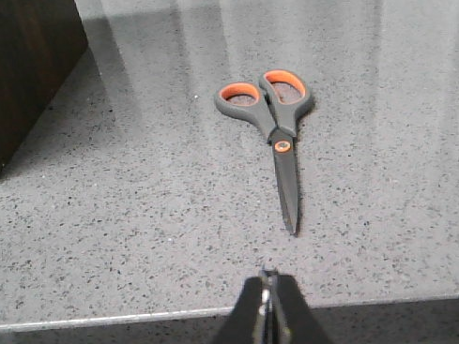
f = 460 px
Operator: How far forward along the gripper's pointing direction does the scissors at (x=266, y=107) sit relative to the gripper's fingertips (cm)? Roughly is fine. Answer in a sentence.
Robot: Only counting the approach direction, the scissors at (x=266, y=107) is forward of the fingertip plane by 26 centimetres.
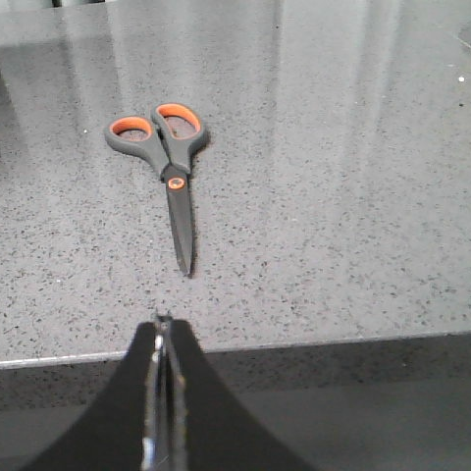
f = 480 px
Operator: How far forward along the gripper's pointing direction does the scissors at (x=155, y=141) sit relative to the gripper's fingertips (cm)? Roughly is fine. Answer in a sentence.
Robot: Only counting the approach direction, the scissors at (x=155, y=141) is forward of the fingertip plane by 27 centimetres.
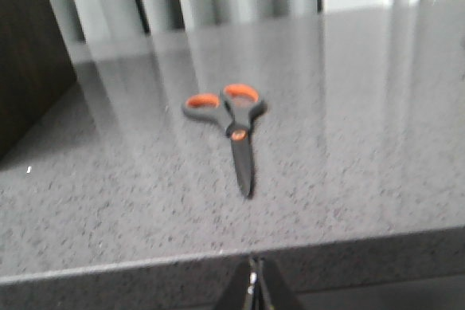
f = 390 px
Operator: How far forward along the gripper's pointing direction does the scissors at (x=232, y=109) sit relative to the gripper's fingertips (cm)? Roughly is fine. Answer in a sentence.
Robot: Only counting the approach direction, the scissors at (x=232, y=109) is forward of the fingertip plane by 27 centimetres.
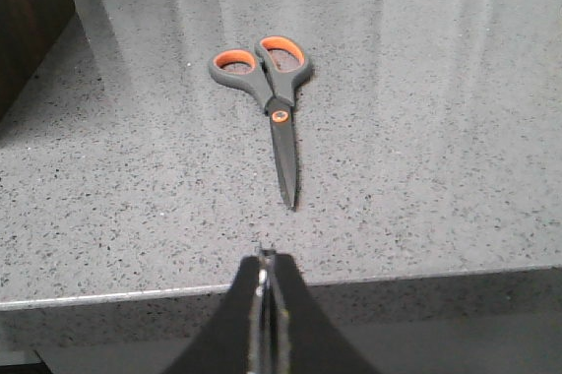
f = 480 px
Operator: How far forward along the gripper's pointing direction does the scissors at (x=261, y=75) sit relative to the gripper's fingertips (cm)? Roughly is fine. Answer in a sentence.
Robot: Only counting the approach direction, the scissors at (x=261, y=75) is forward of the fingertip plane by 27 centimetres.
